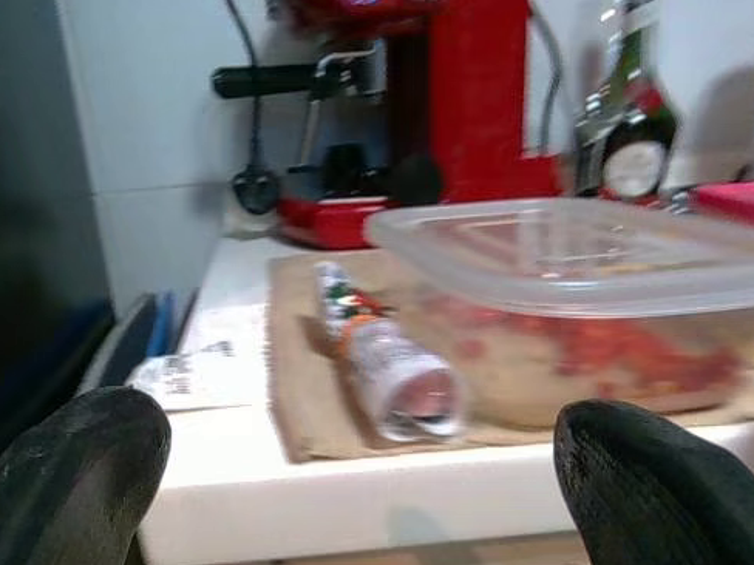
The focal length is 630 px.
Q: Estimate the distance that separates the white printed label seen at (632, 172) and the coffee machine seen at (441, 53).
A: 27.1 cm.
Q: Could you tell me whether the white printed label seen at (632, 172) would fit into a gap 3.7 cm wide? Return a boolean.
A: False
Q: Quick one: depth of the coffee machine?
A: 52.0 cm.
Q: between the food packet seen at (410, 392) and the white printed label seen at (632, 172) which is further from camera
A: The white printed label.
